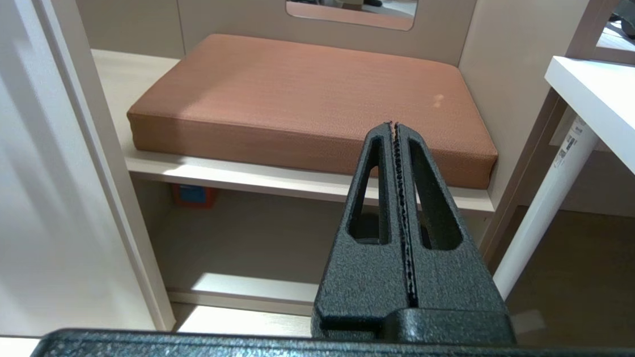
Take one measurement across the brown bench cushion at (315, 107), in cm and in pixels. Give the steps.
Physical size ≈ 64.5 cm
Opposite edges: (149, 88), (485, 127)
Apparent size = √((485 − 149)² + (127 − 88)²) = 338 px
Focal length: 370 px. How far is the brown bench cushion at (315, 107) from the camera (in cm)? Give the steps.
Distance = focal length × physical size / apparent size = 370 × 64.5 / 338 = 70.6 cm
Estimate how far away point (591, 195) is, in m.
1.213
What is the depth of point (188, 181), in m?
0.634
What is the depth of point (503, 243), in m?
0.689
